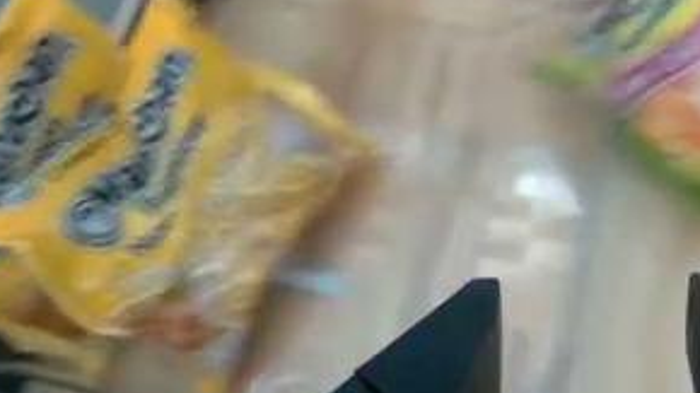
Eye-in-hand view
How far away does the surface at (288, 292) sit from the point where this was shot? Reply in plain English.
The distance from the camera to the surface at (288, 292) comes out to 37.8 centimetres.

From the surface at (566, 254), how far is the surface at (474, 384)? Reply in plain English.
In the real scene, the surface at (566, 254) and the surface at (474, 384) are separated by 28.0 centimetres, point to point.

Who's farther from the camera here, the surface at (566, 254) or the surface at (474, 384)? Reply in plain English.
Checking the surface at (566, 254) against the surface at (474, 384), the farther from the camera turns out to be the surface at (566, 254).

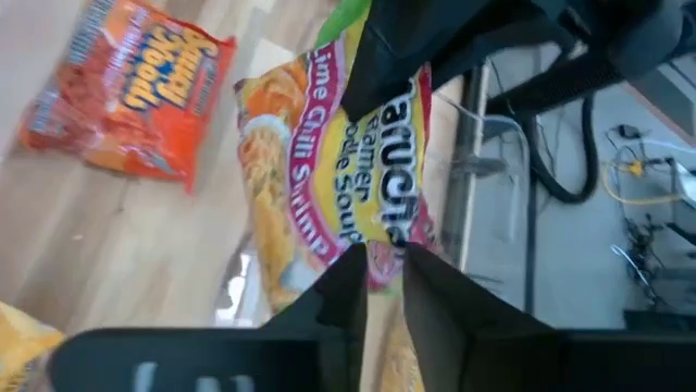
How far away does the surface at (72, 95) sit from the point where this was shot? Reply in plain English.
The distance from the camera to the surface at (72, 95) comes out to 24.5 centimetres.

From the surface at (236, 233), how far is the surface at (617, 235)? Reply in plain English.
In the real scene, the surface at (236, 233) and the surface at (617, 235) are separated by 253.6 centimetres, point to point.

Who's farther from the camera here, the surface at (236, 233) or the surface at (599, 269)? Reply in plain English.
Checking the surface at (236, 233) against the surface at (599, 269), the farther from the camera turns out to be the surface at (599, 269).

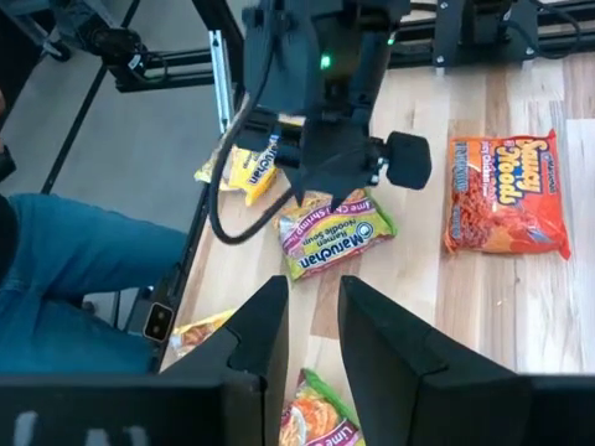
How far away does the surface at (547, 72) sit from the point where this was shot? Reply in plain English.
The distance from the camera to the surface at (547, 72) comes out to 53.1 centimetres.

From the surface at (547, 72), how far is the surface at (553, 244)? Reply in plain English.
In the real scene, the surface at (547, 72) and the surface at (553, 244) are separated by 25.2 centimetres, point to point.

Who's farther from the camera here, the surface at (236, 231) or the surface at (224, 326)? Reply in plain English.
Checking the surface at (236, 231) against the surface at (224, 326), the farther from the camera turns out to be the surface at (236, 231).

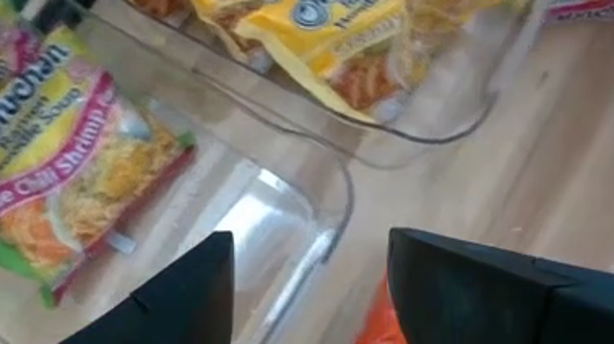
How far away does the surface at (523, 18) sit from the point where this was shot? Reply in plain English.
The distance from the camera to the surface at (523, 18) comes out to 36.2 centimetres.

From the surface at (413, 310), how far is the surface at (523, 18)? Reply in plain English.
In the real scene, the surface at (413, 310) and the surface at (523, 18) are separated by 32.2 centimetres, point to point.

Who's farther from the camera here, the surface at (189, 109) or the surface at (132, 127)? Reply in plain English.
Checking the surface at (189, 109) against the surface at (132, 127), the farther from the camera turns out to be the surface at (189, 109).

